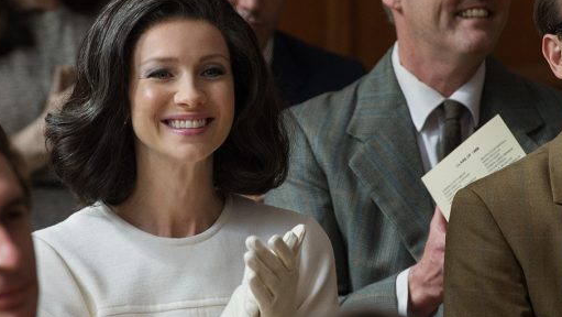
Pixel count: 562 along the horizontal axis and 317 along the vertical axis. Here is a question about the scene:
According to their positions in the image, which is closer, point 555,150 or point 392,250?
point 555,150

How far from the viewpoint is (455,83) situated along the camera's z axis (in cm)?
649

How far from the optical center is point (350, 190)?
20.1 feet

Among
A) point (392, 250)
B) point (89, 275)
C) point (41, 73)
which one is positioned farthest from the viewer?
point (41, 73)

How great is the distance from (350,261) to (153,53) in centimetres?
100

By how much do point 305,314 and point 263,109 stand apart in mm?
451

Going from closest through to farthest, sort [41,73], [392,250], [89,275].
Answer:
[89,275]
[392,250]
[41,73]

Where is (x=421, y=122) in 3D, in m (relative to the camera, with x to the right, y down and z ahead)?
(0.29, -0.07, 6.38)

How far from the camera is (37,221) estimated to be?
7.33m

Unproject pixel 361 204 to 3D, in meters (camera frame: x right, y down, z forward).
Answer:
(0.16, 0.09, 6.10)

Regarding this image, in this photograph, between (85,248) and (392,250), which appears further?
(392,250)

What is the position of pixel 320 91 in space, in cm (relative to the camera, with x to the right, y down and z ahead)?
(10, -16, 755)

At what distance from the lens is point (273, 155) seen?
544 centimetres

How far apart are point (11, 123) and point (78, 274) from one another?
271cm

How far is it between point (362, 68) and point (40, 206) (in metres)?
0.95

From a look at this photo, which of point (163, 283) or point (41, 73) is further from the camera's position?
point (41, 73)

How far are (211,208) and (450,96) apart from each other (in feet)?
4.09

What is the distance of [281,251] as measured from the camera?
4.87 metres

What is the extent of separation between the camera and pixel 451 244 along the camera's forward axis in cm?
508

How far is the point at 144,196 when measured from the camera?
17.3 feet

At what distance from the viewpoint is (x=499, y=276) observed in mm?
4923

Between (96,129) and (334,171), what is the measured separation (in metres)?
1.05

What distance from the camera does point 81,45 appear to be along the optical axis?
5394 mm
